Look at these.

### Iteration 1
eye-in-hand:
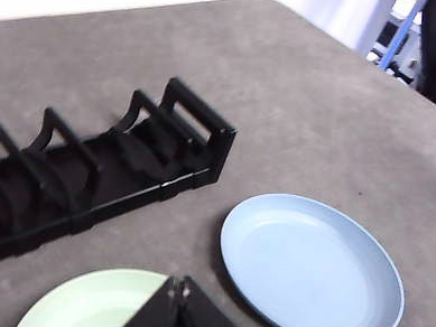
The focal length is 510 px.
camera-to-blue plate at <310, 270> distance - 56.1 cm
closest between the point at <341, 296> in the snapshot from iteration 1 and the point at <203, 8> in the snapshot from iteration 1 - the point at <341, 296> in the snapshot from iteration 1

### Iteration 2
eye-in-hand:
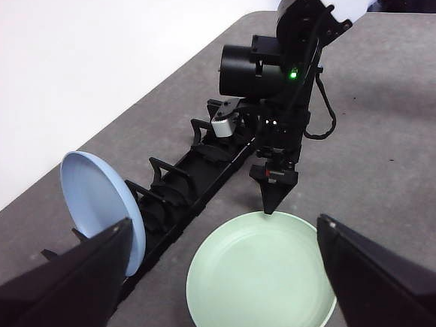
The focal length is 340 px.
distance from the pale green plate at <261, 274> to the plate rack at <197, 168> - 25.6 cm
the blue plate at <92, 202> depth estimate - 54.9 cm
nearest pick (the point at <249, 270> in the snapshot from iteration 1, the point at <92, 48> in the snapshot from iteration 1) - the point at <249, 270> in the snapshot from iteration 1
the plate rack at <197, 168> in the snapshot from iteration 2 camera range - 65.8 cm
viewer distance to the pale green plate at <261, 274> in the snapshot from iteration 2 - 47.0 cm
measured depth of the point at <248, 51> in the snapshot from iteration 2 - 39.1 cm
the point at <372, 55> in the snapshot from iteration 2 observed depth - 77.2 cm
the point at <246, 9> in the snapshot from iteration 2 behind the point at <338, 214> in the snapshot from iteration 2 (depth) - 65.5 cm
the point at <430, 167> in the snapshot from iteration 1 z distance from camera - 80.9 cm
